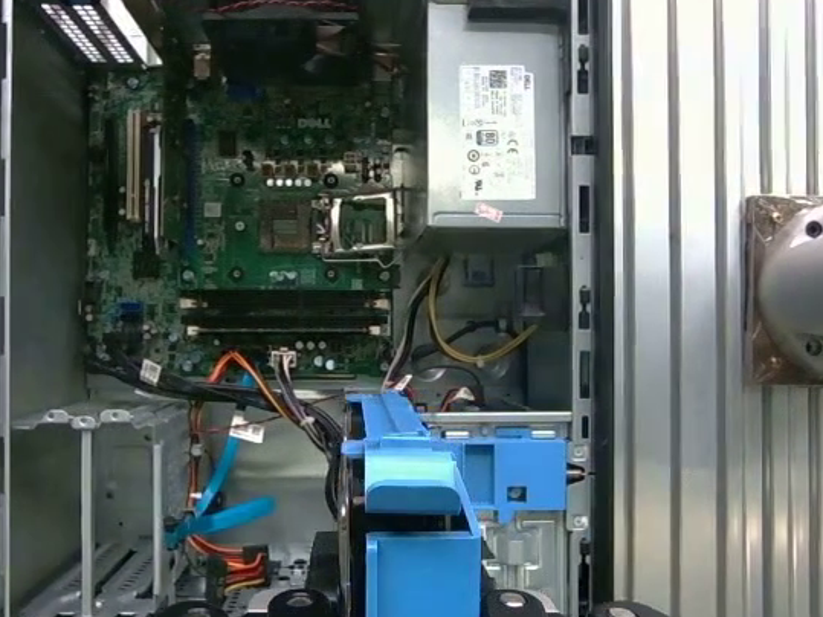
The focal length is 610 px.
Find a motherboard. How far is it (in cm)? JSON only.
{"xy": [245, 217], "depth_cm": 48.3}
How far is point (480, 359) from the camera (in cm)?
43.7
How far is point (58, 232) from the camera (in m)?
0.429
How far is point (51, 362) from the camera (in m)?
0.408
